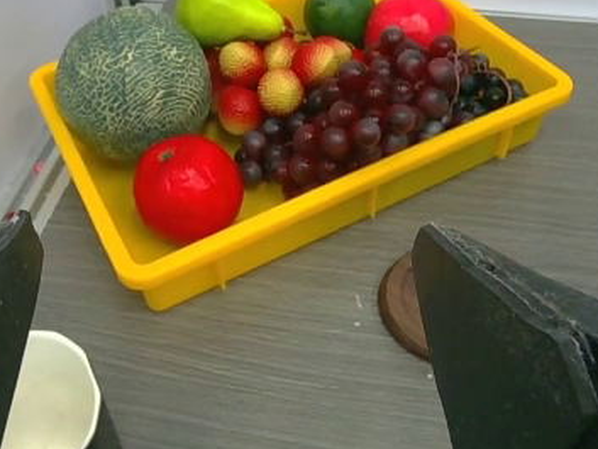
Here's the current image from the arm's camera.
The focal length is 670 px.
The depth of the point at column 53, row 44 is 613 mm.
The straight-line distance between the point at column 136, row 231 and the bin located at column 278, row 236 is 110 mm.
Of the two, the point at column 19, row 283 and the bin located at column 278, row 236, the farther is the bin located at column 278, row 236.
